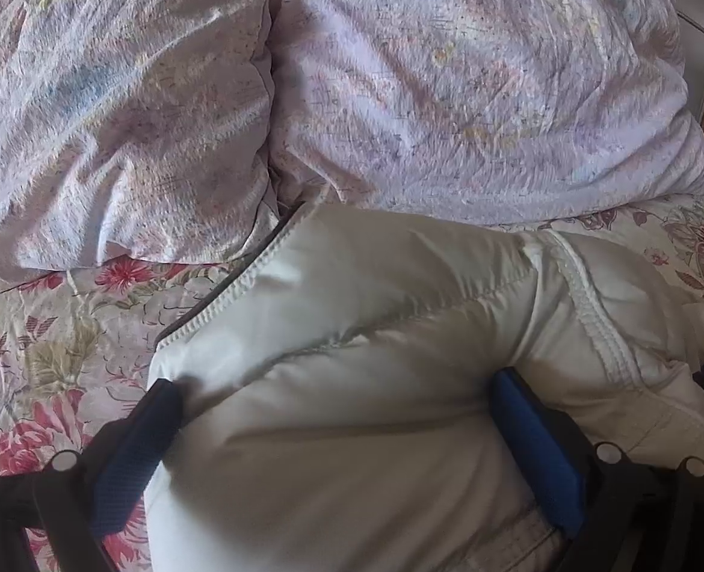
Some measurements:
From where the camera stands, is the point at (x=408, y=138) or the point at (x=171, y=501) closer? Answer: point at (x=171, y=501)
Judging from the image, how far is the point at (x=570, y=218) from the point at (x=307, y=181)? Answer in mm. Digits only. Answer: 223
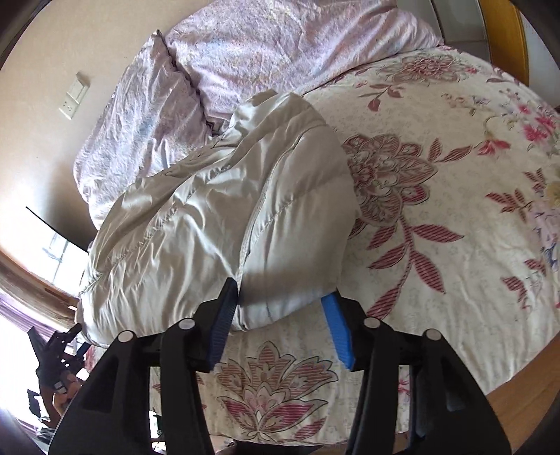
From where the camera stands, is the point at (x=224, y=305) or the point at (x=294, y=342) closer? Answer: point at (x=224, y=305)
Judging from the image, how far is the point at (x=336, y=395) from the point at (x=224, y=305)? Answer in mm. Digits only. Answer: 101
